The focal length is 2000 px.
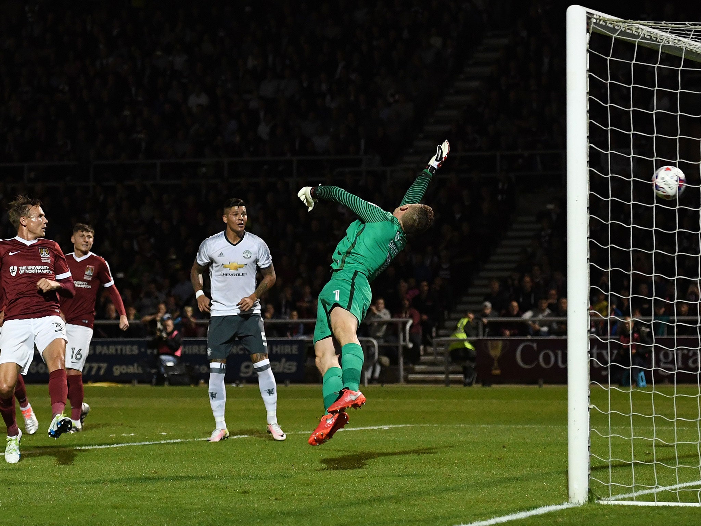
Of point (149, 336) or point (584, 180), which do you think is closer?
point (584, 180)

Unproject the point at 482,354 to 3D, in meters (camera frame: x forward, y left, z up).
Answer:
(40.47, -2.67, -1.84)

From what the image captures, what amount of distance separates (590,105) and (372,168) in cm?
578

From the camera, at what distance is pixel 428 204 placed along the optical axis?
4937 cm

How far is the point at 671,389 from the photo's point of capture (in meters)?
36.0

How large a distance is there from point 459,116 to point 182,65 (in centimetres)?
1031

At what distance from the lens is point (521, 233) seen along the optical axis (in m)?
50.3

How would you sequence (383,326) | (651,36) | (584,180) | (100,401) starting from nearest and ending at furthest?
(584,180) → (651,36) → (100,401) → (383,326)

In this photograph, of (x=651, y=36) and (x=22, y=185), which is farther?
(x=22, y=185)

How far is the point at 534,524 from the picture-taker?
11430 mm

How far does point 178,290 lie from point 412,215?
33.2m

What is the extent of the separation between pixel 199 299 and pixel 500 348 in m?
18.4

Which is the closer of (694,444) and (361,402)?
(361,402)

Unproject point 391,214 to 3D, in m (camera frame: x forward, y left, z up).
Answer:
(16.73, -0.34, 0.41)

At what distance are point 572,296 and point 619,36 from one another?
2793 mm

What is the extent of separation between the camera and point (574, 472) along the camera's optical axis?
1292cm

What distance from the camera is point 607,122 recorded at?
5109 cm

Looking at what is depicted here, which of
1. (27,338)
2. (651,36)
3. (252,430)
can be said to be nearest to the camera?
(651,36)

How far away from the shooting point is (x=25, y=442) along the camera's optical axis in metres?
21.6

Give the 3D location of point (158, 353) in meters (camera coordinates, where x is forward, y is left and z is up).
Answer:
(43.53, 4.17, -1.98)

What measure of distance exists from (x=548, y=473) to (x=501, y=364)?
24.3m

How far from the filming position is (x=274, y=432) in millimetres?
21312

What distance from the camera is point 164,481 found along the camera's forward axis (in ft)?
49.8
